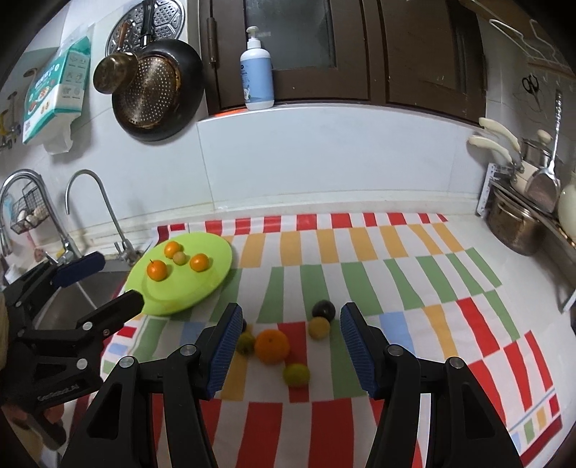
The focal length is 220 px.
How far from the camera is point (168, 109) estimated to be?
30.4 cm

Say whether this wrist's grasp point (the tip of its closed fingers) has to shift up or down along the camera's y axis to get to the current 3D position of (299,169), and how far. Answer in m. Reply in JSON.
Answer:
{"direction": "up", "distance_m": 0.198}

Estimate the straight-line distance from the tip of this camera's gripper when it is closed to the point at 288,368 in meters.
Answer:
0.12

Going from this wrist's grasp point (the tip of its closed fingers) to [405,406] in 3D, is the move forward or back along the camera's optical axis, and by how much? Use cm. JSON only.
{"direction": "back", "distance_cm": 8.3}

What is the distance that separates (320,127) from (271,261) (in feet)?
0.90

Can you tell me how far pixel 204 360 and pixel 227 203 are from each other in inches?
17.44

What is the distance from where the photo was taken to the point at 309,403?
19.3 cm

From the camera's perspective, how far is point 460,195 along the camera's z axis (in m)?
0.47

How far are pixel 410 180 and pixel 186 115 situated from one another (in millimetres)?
505

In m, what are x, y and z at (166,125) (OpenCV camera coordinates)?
(-0.243, -0.236, 0.331)

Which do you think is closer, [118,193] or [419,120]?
[419,120]

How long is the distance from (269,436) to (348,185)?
467mm

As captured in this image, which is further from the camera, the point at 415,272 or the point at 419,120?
the point at 419,120

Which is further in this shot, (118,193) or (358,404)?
(118,193)

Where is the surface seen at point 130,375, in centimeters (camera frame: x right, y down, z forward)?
(-5.8, 4.6, 5.4)

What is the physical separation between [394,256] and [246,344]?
29.2 cm

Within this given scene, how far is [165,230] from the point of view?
0.48m

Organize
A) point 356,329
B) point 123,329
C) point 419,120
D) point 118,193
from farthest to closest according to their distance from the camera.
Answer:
point 118,193, point 419,120, point 123,329, point 356,329

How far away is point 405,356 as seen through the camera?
0.07 meters

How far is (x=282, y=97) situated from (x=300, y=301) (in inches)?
16.26

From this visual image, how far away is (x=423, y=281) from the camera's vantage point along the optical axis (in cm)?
31.7

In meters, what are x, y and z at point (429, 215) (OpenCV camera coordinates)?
(0.341, -0.081, 0.470)

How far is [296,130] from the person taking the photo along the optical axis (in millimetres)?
388

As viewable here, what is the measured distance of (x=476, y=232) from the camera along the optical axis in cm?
41.0

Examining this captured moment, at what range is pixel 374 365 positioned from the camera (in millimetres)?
69

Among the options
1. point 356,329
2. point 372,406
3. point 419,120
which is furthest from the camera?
point 419,120

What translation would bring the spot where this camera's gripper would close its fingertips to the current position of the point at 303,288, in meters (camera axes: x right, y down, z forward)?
(0.017, 0.026, 0.202)
